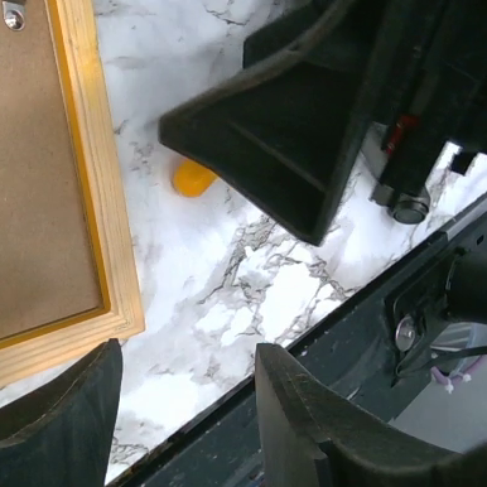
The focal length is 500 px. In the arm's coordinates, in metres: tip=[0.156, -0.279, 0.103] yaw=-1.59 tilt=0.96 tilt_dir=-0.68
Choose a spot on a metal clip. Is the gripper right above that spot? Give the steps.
Metal clip: at (11, 10)
Going straight down, the gripper lands at: (81, 316)
Gap right in the picture ≈ -0.020 m
Gap up in the picture ≈ 0.114 m
Picture right, in the arm's axes = (cos(yaw), sin(yaw)) = (cos(-1.59), sin(-1.59)) = (-0.019, -1.000)
Picture up, in the arm's axes = (-sin(yaw), cos(yaw)) = (1.000, -0.019)
Move = gap right × picture right + gap up × picture up = -0.020 × (-0.019, -1.000) + 0.114 × (1.000, -0.019) = (0.114, 0.018) m
New position = tip + move = (0.156, -0.279) + (0.114, 0.018) = (0.270, -0.261) m
Distance to move = √(0.114² + 0.018²) = 0.115 m
Lined up (within 0.02 m)? 0.115 ≥ 0.02, so no
